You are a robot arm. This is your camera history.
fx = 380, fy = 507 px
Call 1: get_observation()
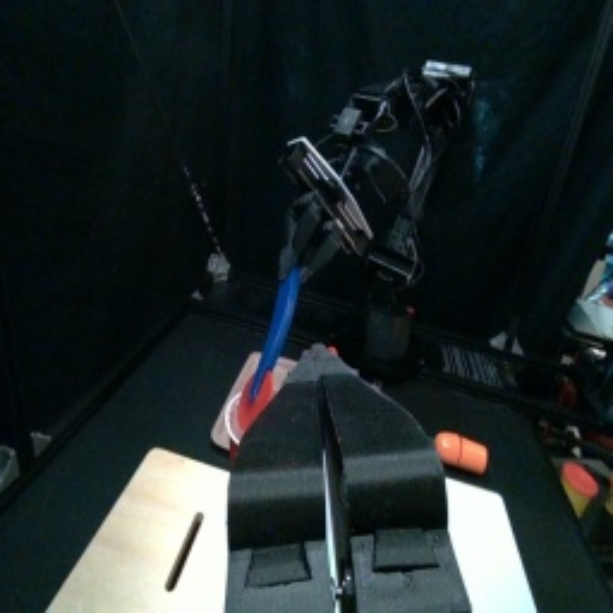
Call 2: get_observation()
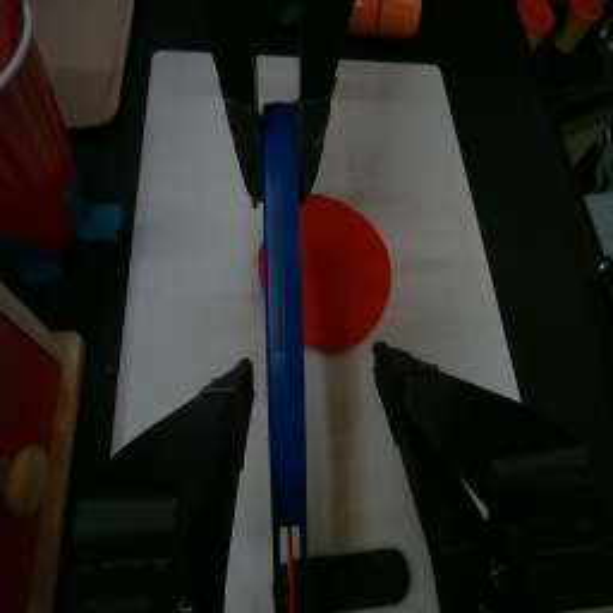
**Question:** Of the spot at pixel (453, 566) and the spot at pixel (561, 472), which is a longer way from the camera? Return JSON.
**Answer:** {"answer": "spot at pixel (453, 566)"}

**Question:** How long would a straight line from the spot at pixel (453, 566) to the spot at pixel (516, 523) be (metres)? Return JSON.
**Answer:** {"answer_m": 0.035}

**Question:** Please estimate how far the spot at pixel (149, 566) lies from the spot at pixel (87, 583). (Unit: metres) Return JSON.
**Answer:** {"answer_m": 0.011}

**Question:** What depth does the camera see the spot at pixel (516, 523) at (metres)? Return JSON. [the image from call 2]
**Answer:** {"answer_m": 0.071}

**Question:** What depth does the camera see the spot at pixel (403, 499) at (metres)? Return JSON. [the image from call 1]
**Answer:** {"answer_m": 0.071}

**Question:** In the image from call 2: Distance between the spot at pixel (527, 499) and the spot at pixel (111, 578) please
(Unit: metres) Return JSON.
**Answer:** {"answer_m": 0.079}

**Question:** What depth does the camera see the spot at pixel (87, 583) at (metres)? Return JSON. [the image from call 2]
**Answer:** {"answer_m": 0.068}

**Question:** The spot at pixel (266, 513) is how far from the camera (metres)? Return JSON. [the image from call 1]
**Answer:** {"answer_m": 0.070}

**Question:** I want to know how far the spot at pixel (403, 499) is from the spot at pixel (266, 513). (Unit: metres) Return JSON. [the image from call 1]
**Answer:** {"answer_m": 0.026}

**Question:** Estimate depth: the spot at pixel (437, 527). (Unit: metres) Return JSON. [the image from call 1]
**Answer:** {"answer_m": 0.071}

